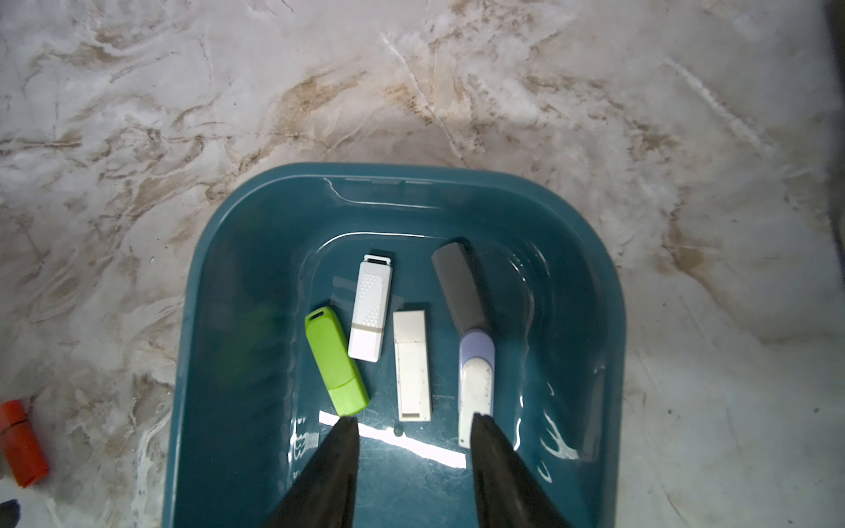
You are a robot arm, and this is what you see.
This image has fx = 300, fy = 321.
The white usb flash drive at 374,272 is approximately 0.7 inches in width.
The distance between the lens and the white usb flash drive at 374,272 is 6.6 inches.
